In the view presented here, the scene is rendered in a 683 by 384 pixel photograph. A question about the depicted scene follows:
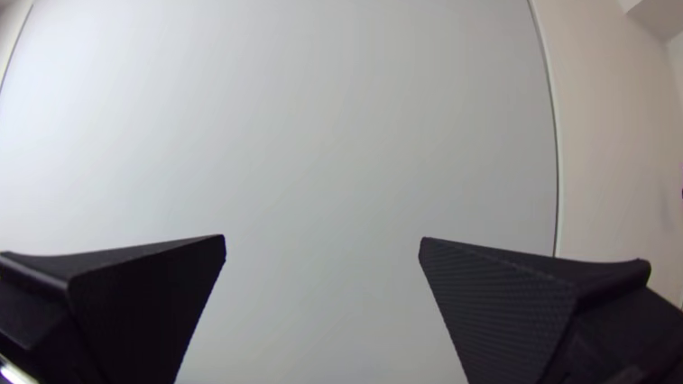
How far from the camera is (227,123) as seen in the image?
1.920ft

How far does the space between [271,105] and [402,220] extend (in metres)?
0.343

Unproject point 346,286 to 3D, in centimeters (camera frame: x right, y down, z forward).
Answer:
(1.2, 18.2, 58.1)

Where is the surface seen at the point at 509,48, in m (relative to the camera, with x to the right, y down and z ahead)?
(0.413, -0.336, 0.611)

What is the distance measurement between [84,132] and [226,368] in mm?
664

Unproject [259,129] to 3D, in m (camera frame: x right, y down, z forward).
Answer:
(-0.161, -0.122, 0.587)

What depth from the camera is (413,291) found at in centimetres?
58.6

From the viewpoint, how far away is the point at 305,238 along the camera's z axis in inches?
22.90

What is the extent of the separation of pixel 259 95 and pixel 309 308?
0.438 meters

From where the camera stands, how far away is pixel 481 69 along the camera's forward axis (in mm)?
606

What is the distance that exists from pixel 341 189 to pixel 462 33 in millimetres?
454

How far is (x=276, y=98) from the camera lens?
23.24 inches

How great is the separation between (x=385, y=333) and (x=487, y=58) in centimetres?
63.8

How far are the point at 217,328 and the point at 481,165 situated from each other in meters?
0.640

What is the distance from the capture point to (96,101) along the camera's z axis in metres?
0.580

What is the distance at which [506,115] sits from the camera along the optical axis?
60.4cm

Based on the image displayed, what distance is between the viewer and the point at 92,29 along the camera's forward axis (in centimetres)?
59.4

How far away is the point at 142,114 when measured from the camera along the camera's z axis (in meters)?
0.581
